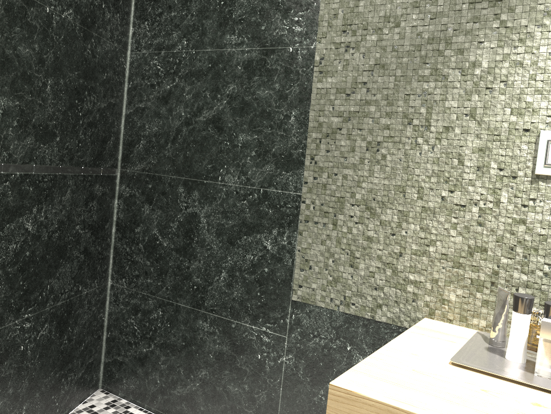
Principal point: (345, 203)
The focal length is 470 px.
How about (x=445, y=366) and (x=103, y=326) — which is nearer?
(x=445, y=366)

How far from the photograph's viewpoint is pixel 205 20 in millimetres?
1996

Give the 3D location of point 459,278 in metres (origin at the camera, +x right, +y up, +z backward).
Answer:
(0.36, -0.24, -1.49)

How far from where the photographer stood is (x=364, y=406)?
3.08 feet

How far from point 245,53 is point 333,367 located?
1.27m

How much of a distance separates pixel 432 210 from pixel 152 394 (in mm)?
1558

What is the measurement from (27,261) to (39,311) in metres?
0.22

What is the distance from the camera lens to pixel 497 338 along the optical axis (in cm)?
131

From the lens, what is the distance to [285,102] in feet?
5.92

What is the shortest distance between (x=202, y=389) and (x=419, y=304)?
3.49 feet

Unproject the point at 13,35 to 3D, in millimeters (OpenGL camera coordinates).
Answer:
(-1051, 531, -1487)

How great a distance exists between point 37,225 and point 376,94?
4.30ft

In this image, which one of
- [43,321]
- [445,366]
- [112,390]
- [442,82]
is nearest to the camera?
[445,366]

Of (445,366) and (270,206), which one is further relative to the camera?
(270,206)

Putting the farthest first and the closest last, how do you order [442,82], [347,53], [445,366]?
[347,53] → [442,82] → [445,366]

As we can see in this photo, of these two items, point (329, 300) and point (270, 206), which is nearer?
point (329, 300)

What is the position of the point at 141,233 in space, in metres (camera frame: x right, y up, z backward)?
(-0.95, -0.14, -2.17)

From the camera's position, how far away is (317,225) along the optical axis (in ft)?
5.70

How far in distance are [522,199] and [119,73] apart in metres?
1.83

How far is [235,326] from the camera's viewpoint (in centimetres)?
191

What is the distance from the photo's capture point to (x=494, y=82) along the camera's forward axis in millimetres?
1444

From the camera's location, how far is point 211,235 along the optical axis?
1.97 meters

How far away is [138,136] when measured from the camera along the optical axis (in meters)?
2.18
